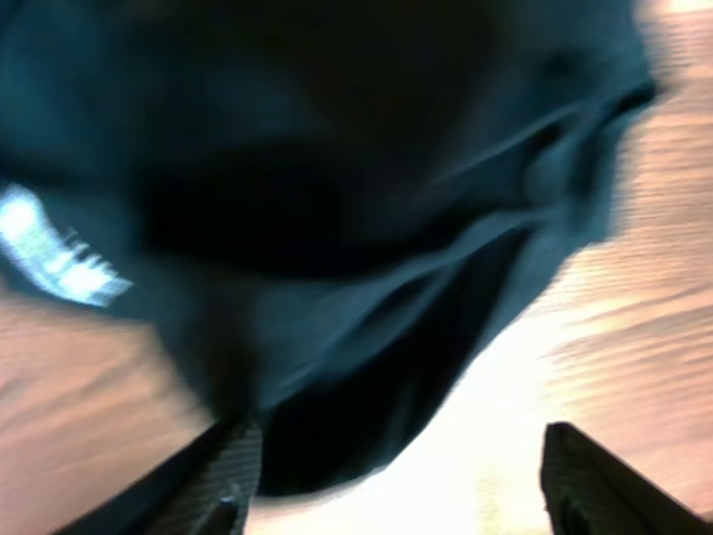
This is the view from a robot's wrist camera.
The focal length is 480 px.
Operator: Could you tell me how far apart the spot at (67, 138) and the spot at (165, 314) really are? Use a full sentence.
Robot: The actual distance between the spot at (67, 138) and the spot at (165, 314) is close to 6.7 cm.
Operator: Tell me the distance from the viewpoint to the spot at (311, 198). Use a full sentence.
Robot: The distance from the camera to the spot at (311, 198) is 16.6 cm.
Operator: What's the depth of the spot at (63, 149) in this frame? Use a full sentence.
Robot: The distance from the camera to the spot at (63, 149) comes out to 16.3 cm.
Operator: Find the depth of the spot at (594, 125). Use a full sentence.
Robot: The z-distance from the camera to the spot at (594, 125) is 15.6 cm.
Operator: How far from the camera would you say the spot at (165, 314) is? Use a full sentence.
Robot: Relative to the camera, the spot at (165, 314) sits at a depth of 18.7 cm.
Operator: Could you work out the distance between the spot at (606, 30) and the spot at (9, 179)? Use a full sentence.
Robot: The straight-line distance between the spot at (606, 30) and the spot at (9, 179) is 19.6 cm.
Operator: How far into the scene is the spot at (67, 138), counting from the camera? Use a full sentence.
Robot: In camera coordinates, the spot at (67, 138) has a depth of 16.3 cm.
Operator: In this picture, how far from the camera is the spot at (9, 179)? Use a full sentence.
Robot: In camera coordinates, the spot at (9, 179) has a depth of 16.3 cm.
